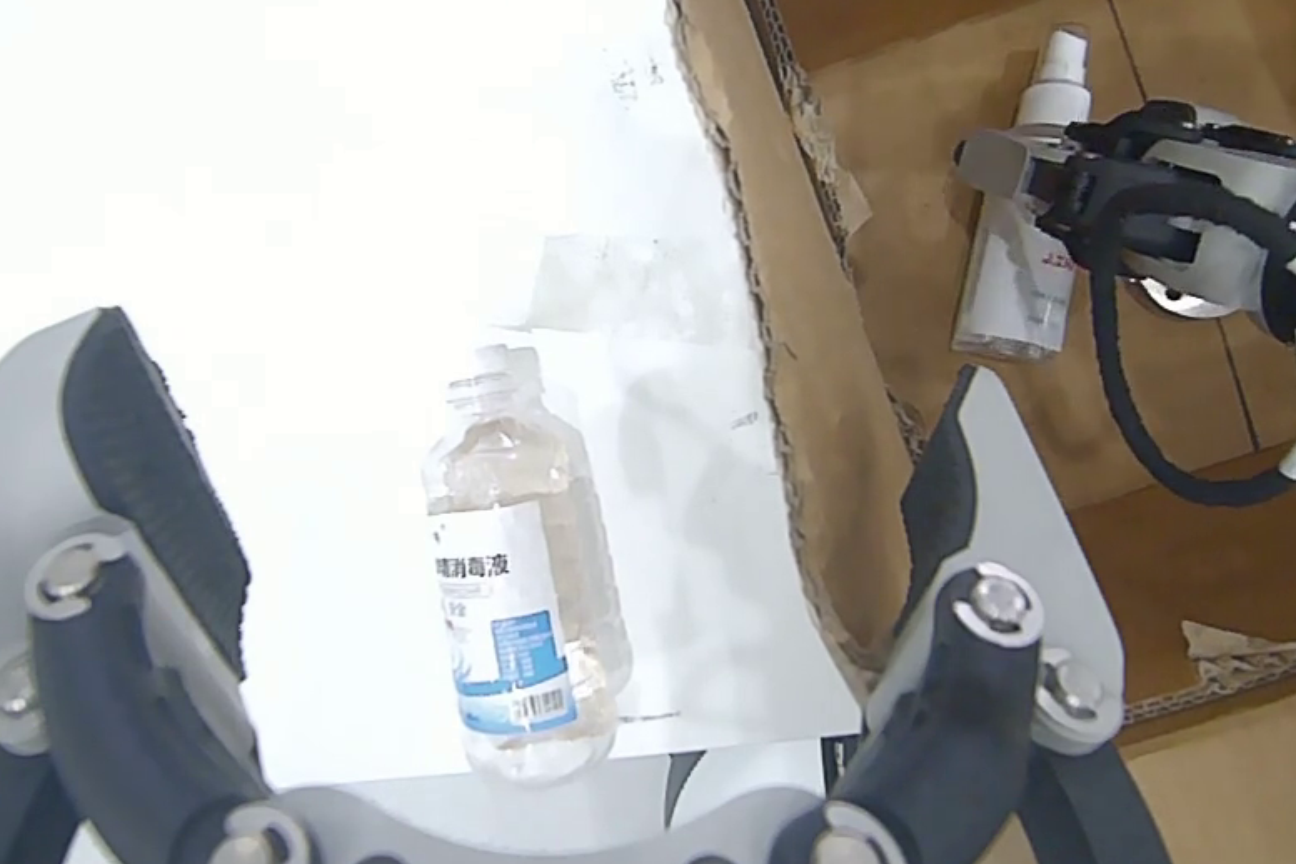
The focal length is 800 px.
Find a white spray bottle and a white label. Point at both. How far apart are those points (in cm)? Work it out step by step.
White spray bottle: at (1019, 281), depth ≈ 31.5 cm
White label: at (507, 666), depth ≈ 31.4 cm
Offset across the image ≈ 25.5 cm
Depth offset = 31.5 - 31.4 = 0.1 cm
Straight-line distance = √(offset across the image² + depth offset²) = √(25.5² + 0.1²) = 25.5 cm
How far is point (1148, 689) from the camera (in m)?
0.213
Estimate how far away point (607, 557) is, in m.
0.370
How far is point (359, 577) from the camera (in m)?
0.391
